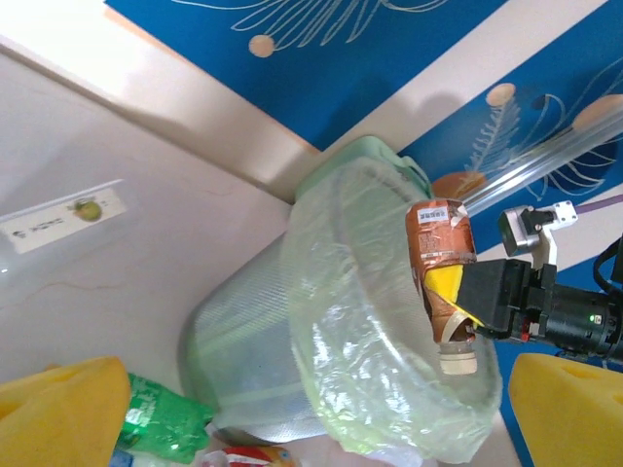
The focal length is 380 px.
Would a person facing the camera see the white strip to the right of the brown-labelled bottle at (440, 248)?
yes
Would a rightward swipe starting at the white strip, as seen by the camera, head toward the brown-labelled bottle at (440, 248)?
yes
